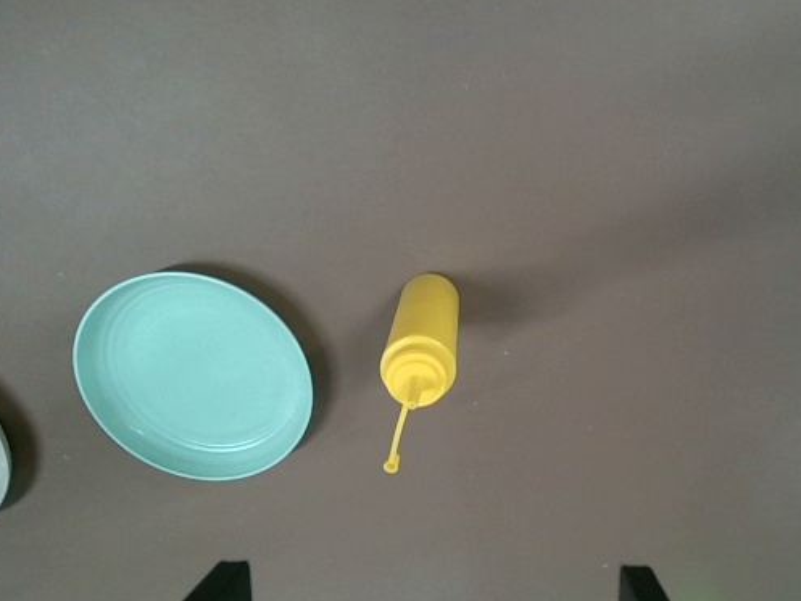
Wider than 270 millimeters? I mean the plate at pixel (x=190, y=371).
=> no
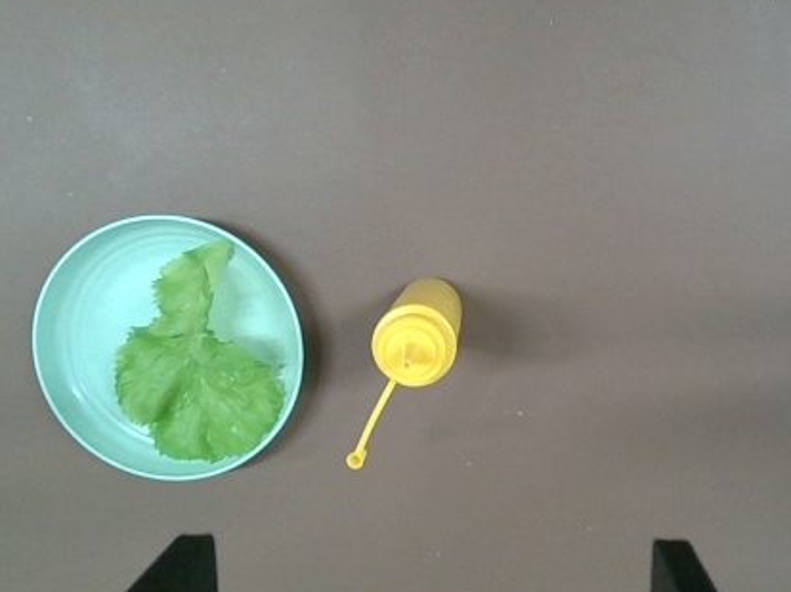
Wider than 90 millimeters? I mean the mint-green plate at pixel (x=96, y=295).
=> yes
